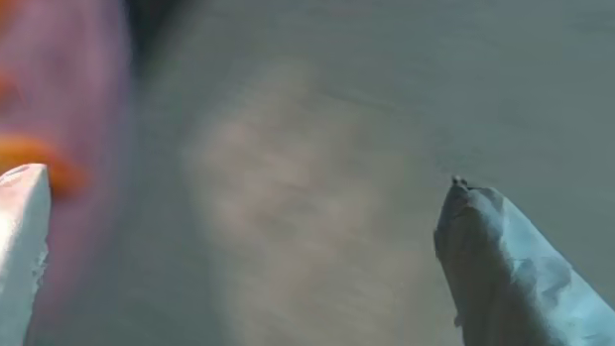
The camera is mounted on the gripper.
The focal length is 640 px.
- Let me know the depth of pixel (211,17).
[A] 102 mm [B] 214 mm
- [B] 214 mm
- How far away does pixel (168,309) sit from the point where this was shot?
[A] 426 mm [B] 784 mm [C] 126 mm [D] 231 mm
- [D] 231 mm
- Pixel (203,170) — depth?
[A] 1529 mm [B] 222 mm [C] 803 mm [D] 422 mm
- [B] 222 mm
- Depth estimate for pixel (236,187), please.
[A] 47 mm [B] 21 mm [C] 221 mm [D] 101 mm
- [C] 221 mm
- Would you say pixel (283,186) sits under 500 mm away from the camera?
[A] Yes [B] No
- [A] Yes
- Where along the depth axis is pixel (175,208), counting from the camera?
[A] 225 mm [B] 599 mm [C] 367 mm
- [A] 225 mm
